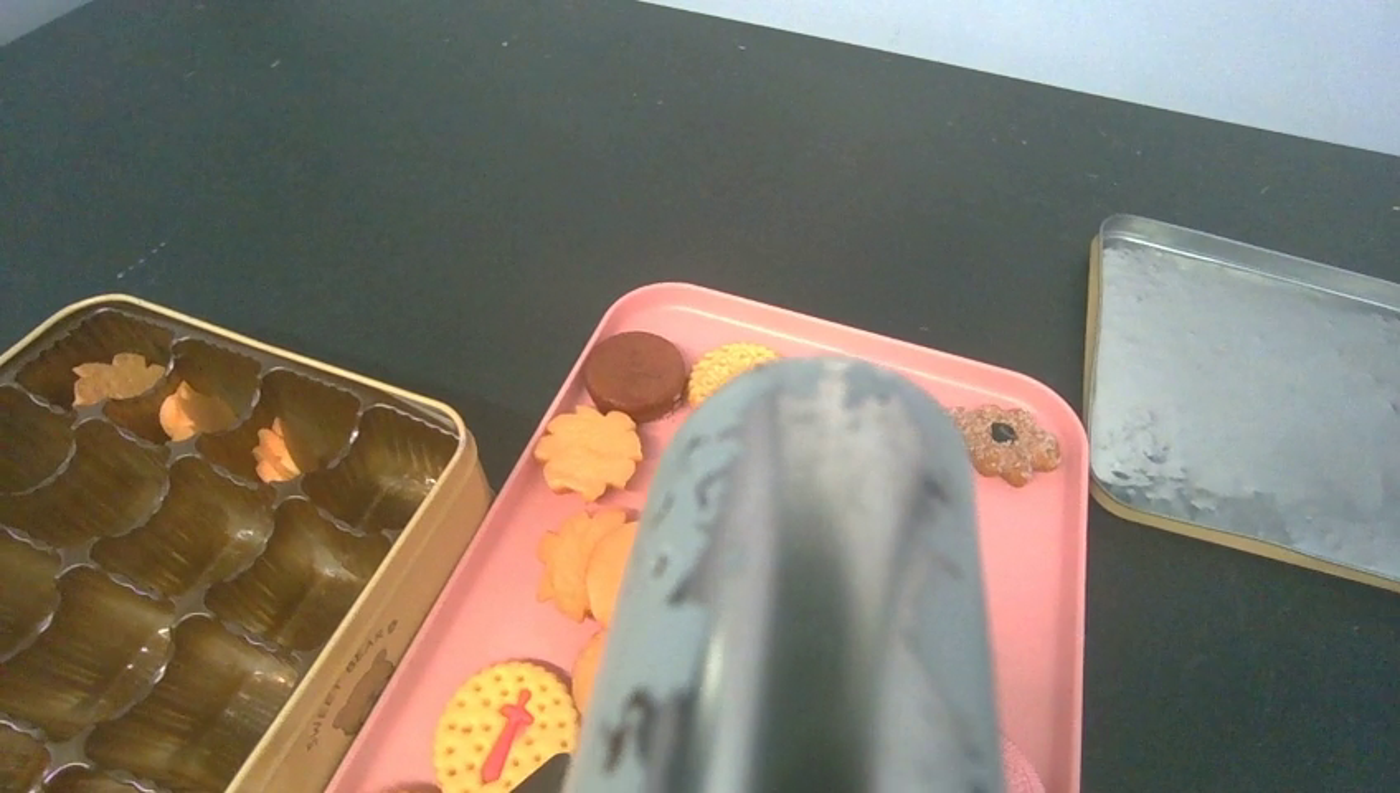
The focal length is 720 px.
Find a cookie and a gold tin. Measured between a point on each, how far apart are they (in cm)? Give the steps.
Cookie: at (1012, 450), depth ≈ 29.9 cm
Gold tin: at (217, 593), depth ≈ 22.0 cm
Difference across the image ≈ 28.5 cm
Depth difference = 29.9 − 22.0 = 7.9 cm
Distance = √(difference across the image² + depth difference²) = √(28.5² + 7.9²) = 29.6 cm
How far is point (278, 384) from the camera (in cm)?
26.6
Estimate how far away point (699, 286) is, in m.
0.348
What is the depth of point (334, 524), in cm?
23.9
